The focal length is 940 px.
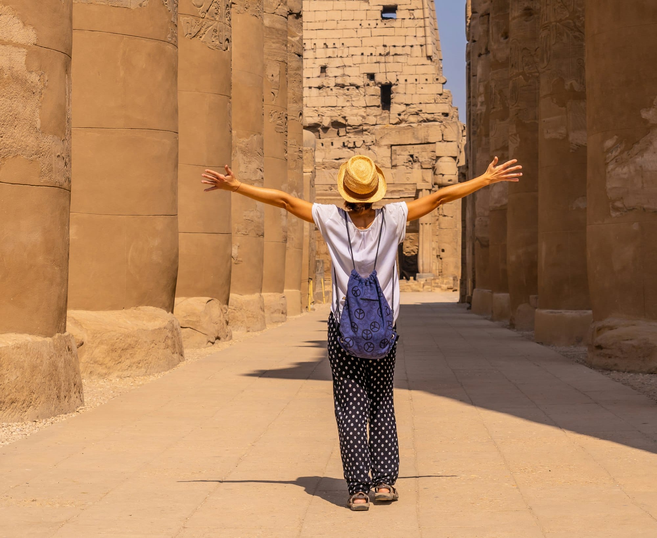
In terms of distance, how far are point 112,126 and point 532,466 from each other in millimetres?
6588

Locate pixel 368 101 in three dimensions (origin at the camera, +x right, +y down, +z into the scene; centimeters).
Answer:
(211, -880, 4938)

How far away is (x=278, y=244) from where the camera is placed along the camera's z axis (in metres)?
21.0

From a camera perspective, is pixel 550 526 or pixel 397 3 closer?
pixel 550 526

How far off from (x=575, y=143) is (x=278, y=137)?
8993 millimetres

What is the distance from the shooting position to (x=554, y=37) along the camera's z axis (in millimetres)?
14359

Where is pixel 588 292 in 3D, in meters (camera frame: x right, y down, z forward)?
(3.86, 0.36, 14.01)

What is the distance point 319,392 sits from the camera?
350 inches

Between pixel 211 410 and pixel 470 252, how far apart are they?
2085 centimetres

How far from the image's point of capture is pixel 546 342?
1430cm

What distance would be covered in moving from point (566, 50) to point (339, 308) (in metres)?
10.8

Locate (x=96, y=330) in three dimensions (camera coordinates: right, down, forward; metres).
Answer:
(-2.41, 0.63, 9.78)

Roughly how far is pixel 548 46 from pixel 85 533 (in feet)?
39.8

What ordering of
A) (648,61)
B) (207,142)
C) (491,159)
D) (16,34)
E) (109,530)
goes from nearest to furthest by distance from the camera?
1. (109,530)
2. (16,34)
3. (648,61)
4. (207,142)
5. (491,159)

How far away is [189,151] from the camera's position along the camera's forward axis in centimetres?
1381

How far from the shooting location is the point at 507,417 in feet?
24.1

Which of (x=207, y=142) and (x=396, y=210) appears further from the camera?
(x=207, y=142)

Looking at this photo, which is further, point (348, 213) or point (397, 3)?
point (397, 3)

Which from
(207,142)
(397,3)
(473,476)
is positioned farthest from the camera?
(397,3)

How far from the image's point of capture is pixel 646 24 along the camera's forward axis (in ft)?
33.4

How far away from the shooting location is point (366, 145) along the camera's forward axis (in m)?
47.8

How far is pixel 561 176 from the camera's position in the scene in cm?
1394

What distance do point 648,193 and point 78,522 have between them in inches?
302
